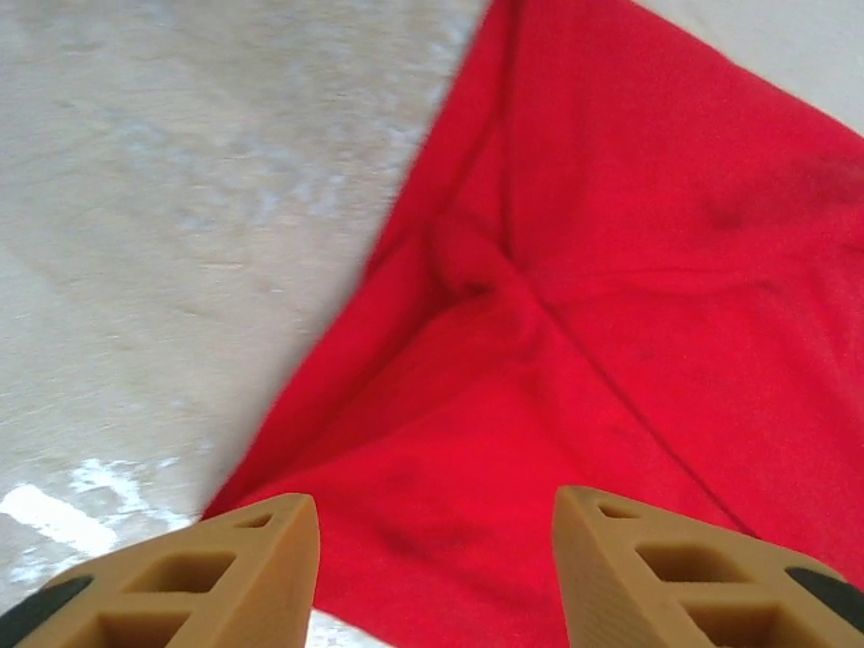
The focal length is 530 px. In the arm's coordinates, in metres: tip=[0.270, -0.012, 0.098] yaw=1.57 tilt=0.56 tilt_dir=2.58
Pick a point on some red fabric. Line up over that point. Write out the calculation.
Red fabric: at (610, 296)
Going straight down, the gripper lands at: (356, 434)
Offset right in the picture ≈ 0.096 m
Offset up in the picture ≈ 0.045 m
Picture right, in the arm's axes = (cos(yaw), sin(yaw)) = (cos(1.57), sin(1.57)) = (0.001, 1.000)
Picture up, in the arm's axes = (-sin(yaw), cos(yaw)) = (-1.000, 0.001)
Move = offset right × picture right + offset up × picture up = 0.096 × (0.001, 1.000) + 0.045 × (-1.000, 0.001) = (-0.045, 0.096) m
Goal = tip + move = (0.270, -0.012) + (-0.045, 0.096) = (0.225, 0.084) m
Distance to move = √((-0.045)² + 0.096²) = 0.106 m
Lined up already (within 0.02 m)? 0.106 ≥ 0.02, so no
